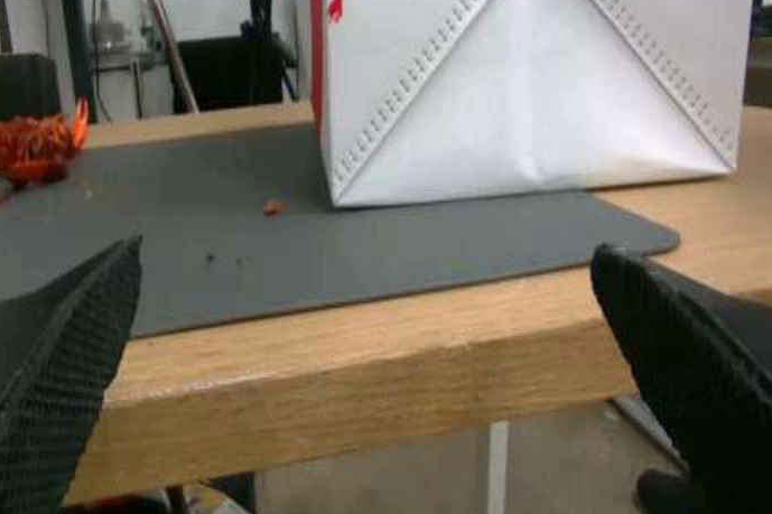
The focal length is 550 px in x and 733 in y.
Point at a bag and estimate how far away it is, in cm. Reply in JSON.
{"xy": [541, 28], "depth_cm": 25.5}
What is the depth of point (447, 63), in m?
0.255
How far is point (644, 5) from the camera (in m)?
0.251
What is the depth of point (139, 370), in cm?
15.6
